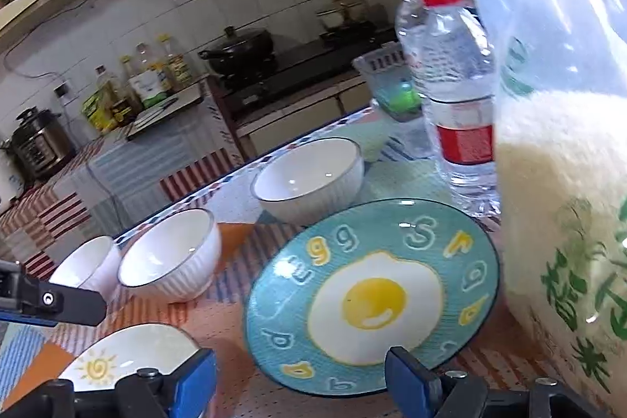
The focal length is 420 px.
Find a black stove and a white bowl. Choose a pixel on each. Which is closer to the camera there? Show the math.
Black stove: pixel (315, 61), depth ≈ 128.9 cm
White bowl: pixel (331, 186), depth ≈ 38.2 cm
Comparison: 38.2 < 128.9
Closer: white bowl
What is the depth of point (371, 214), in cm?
37.1
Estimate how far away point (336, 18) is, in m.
1.324
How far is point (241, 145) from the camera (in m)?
1.321
